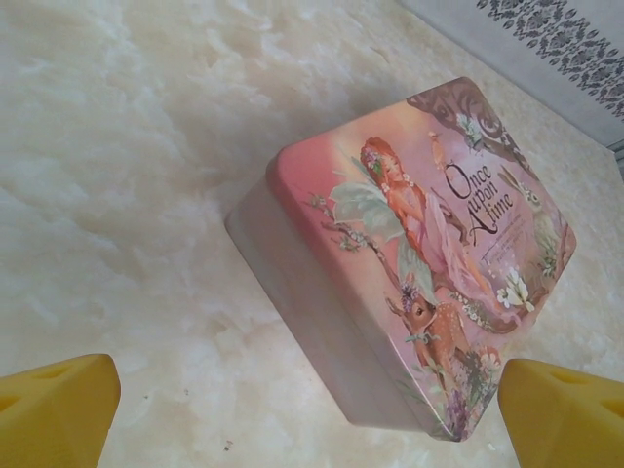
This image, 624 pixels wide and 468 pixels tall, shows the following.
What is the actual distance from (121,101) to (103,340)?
154 mm

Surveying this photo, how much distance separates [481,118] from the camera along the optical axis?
0.318m

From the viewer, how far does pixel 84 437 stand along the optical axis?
0.269ft

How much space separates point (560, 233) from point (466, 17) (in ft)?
1.275

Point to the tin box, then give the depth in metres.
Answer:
[429, 245], 0.230 metres

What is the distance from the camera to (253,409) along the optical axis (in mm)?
229

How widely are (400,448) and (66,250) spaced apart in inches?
9.97

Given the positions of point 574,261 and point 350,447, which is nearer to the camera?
point 350,447

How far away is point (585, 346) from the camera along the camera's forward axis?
1.471 feet

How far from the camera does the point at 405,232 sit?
0.222 m

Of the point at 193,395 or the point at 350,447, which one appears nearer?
the point at 193,395

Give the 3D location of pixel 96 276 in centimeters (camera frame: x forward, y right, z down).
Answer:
(21.0, -11.5, 2.2)

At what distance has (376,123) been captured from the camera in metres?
0.244

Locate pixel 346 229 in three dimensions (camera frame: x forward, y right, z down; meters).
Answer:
(0.201, 0.021, -0.004)

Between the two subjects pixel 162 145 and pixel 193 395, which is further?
pixel 162 145

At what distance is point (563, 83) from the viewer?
2.127ft

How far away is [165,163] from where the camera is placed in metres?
0.253

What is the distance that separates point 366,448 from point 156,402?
144 millimetres
